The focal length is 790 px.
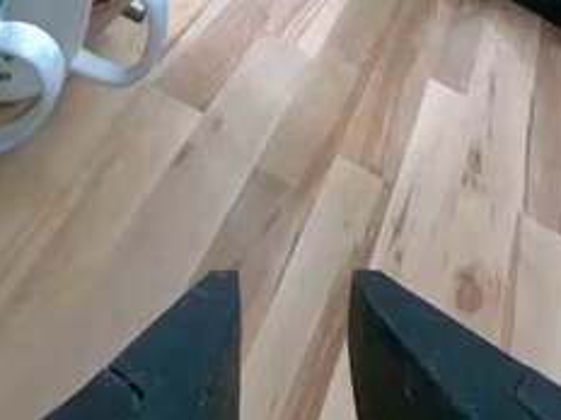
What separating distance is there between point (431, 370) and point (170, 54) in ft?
1.541

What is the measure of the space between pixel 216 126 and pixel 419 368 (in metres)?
0.425

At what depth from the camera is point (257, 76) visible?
545 mm

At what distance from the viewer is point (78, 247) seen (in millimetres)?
397

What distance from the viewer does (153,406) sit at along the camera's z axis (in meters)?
0.067

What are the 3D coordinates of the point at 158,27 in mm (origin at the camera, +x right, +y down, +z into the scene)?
(-57, -85, 359)

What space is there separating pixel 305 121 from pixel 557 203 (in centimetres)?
20.1

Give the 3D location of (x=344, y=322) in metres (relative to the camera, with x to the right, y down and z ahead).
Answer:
(0.034, 0.061, 0.437)

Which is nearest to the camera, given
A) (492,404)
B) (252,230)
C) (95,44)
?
(492,404)

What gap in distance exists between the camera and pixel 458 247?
1.689 ft

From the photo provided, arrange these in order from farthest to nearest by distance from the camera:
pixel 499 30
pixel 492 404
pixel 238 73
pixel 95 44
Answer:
pixel 499 30
pixel 238 73
pixel 95 44
pixel 492 404

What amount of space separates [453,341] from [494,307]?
42.6 centimetres

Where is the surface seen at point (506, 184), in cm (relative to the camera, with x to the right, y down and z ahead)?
(16.3, -1.9, 57.8)

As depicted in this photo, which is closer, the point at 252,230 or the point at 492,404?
the point at 492,404

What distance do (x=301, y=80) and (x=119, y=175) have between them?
177mm

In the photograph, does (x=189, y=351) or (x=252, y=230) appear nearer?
(x=189, y=351)

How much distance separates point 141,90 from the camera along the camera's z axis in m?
0.487

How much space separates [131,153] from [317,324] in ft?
0.474

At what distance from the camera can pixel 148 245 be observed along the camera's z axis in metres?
0.415

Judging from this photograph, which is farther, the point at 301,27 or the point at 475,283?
the point at 301,27

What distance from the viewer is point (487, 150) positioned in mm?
596

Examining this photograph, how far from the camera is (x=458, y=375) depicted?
0.076 metres

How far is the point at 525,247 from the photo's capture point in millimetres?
540
